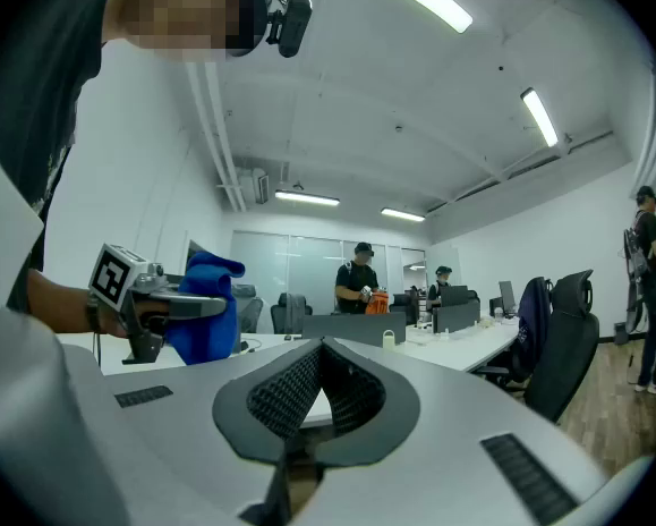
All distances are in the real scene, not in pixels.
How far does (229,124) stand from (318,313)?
3.284 metres

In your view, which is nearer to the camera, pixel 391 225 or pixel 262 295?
pixel 262 295

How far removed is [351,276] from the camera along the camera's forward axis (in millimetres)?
1872

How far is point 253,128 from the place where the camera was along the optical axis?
1846 millimetres

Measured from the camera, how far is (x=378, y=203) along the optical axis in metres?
3.841

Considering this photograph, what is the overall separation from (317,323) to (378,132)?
255.1 centimetres

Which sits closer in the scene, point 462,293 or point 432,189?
point 462,293

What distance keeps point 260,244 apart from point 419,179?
3337 millimetres

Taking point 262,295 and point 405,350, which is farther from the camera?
point 262,295

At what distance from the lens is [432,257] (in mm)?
4011

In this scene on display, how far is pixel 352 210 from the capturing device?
3588mm

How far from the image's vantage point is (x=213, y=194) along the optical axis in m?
2.201

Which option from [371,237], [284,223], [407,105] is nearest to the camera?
[407,105]

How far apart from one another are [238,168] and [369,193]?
106.59 inches

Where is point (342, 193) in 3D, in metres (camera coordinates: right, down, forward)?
(0.331, -1.519, 3.559)

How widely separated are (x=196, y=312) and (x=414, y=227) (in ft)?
15.523

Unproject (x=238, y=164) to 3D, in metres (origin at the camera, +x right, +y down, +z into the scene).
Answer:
(-1.488, -1.635, 2.393)

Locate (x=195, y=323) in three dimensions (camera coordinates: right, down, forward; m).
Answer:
(-0.153, 0.072, 0.162)

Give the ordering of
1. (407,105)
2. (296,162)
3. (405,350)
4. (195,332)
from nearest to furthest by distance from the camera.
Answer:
(195,332)
(405,350)
(407,105)
(296,162)

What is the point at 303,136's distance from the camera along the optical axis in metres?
2.102

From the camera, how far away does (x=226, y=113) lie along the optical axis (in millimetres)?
1466

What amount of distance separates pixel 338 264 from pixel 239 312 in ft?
6.741

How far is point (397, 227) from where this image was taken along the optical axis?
12.894 ft
